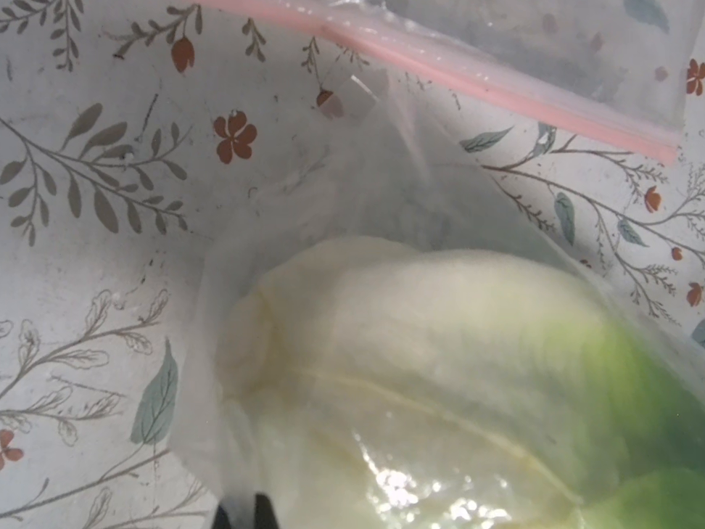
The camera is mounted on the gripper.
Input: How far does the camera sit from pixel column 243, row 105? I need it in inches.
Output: approximately 6.6 in
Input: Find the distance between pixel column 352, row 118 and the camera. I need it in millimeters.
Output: approximately 189 mm
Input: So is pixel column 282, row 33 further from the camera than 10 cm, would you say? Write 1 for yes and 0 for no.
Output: 1
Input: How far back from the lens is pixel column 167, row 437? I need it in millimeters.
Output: approximately 165 mm
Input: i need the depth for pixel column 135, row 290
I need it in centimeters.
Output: approximately 15.5 cm
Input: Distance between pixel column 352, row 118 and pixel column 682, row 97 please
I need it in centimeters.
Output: approximately 17.9 cm
